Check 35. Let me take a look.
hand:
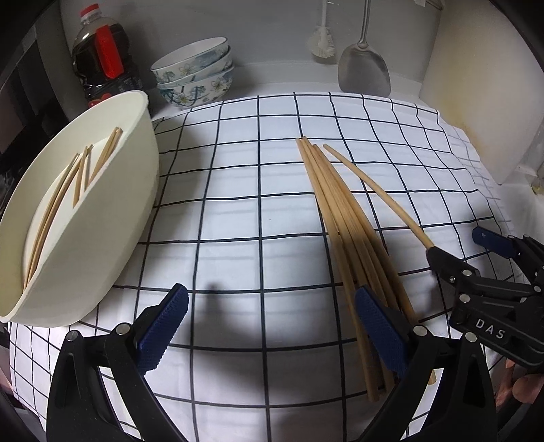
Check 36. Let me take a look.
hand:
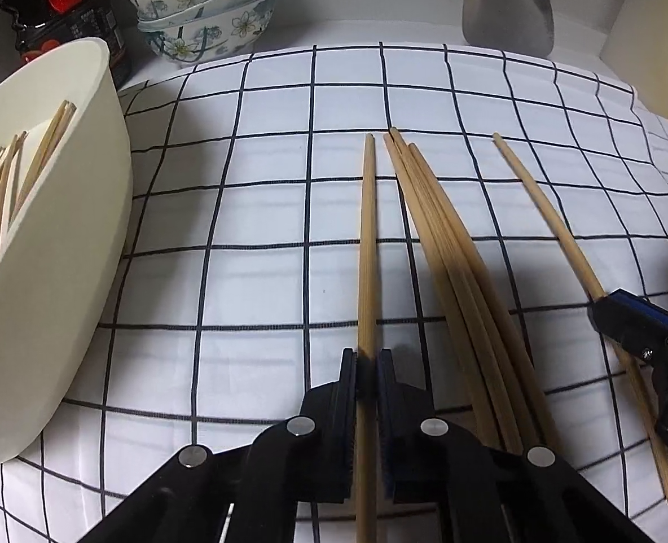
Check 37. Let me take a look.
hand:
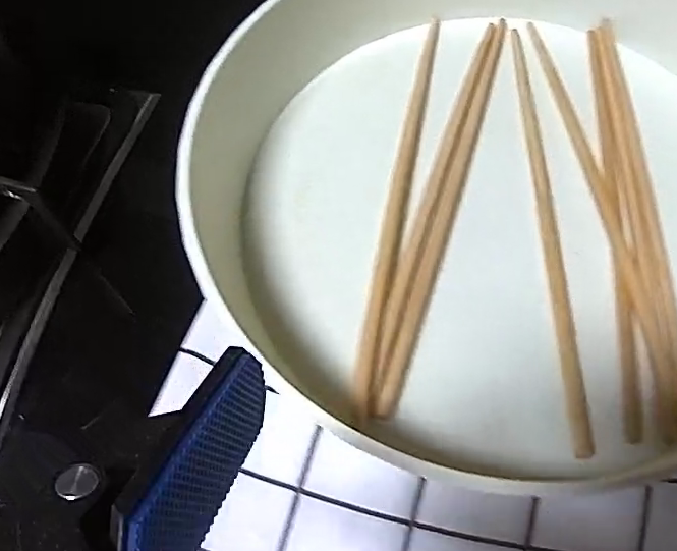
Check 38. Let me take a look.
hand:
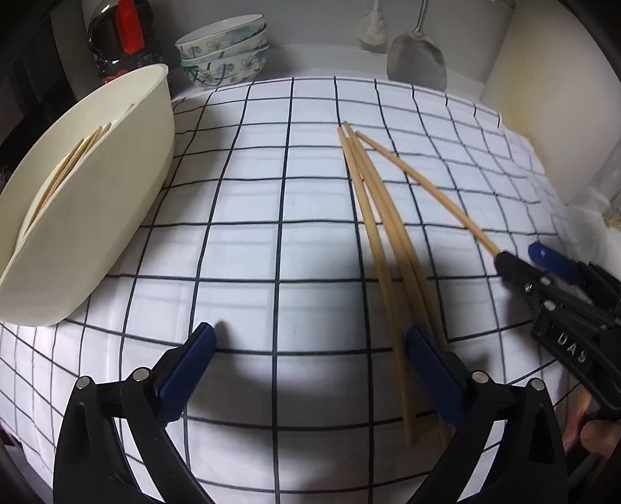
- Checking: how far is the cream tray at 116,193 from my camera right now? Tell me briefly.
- Approximately 3.7 inches.
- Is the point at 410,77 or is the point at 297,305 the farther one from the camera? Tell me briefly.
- Probably the point at 410,77.
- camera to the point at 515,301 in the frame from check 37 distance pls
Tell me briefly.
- About 9.9 inches from the camera.
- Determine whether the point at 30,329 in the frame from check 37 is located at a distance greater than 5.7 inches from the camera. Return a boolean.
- true
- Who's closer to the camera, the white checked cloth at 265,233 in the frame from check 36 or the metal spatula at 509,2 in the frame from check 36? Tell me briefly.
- The white checked cloth is nearer the lens.
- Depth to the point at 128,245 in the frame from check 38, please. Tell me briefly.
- 5.2 inches from the camera.
